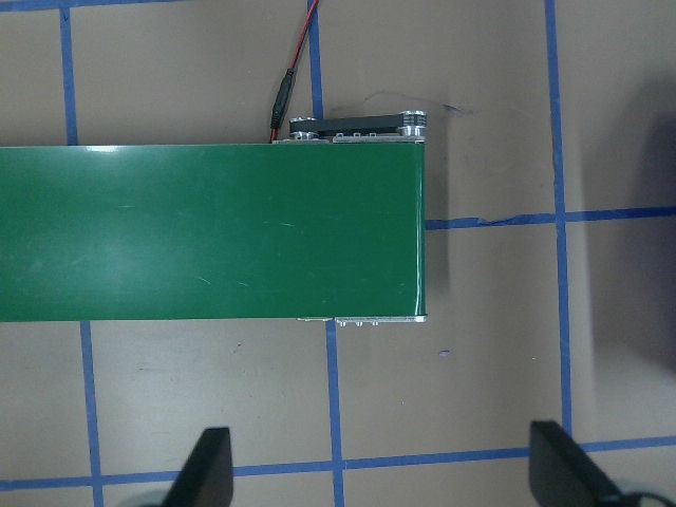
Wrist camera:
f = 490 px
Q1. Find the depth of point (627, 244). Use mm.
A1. about 502 millimetres

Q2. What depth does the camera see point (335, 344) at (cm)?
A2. about 50 centimetres

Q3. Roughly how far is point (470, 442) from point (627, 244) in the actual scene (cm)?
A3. about 26 centimetres

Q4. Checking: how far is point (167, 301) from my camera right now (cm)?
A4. about 42 centimetres

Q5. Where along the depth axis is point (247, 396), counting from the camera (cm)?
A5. about 50 centimetres

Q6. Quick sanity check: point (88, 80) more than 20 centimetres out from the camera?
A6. yes

